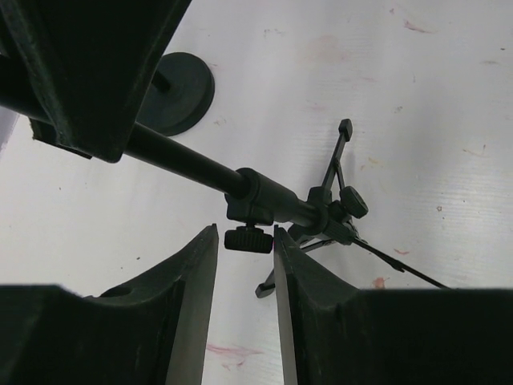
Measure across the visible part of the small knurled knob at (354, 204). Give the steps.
Physical size ≈ 2.2 cm
Edges: (342, 188), (363, 216)
Size in the image = sqrt((363 - 342)^2 + (216 - 188)^2) = 35 px
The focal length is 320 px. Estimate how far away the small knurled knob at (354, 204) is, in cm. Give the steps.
Depth = focal length * physical size / size in the image = 320 * 2.2 / 35 = 20.1 cm
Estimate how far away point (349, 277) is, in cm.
28.3
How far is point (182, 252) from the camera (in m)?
0.111
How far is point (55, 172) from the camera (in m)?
0.427
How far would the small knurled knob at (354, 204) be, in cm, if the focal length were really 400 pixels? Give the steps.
Depth = focal length * physical size / size in the image = 400 * 2.2 / 35 = 25.1 cm
